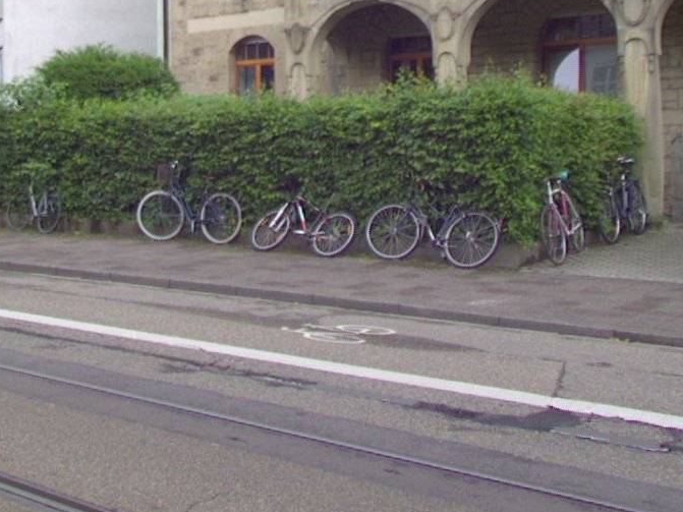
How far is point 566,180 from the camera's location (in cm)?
1237

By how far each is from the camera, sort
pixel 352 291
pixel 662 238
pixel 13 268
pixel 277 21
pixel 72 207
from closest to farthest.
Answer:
pixel 352 291 → pixel 13 268 → pixel 662 238 → pixel 72 207 → pixel 277 21

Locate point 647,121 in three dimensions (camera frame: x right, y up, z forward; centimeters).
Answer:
(428, 186, 1470)

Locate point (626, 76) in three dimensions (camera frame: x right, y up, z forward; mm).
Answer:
(4512, 2793, 16494)

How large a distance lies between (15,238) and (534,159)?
8.68 m

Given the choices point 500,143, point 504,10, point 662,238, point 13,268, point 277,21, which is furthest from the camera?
point 277,21

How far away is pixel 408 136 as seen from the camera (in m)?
12.5

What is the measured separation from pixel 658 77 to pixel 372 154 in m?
4.72

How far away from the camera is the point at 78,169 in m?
16.2

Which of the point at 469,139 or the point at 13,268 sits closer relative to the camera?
the point at 469,139

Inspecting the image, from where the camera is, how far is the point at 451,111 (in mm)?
12069

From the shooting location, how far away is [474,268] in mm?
11689

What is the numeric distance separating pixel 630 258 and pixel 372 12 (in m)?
8.34

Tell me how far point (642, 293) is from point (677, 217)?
253 inches

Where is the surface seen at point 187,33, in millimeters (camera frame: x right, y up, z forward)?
(-3495, 4928, 22558)

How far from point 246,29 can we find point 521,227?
37.7 feet

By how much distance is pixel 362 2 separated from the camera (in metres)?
17.3

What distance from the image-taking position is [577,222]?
1308 cm

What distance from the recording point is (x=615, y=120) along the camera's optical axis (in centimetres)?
1391

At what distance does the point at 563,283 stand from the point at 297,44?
8.94 m

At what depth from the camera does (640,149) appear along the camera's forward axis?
14633mm

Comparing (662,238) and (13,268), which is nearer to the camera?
(13,268)

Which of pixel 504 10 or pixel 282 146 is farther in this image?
pixel 504 10
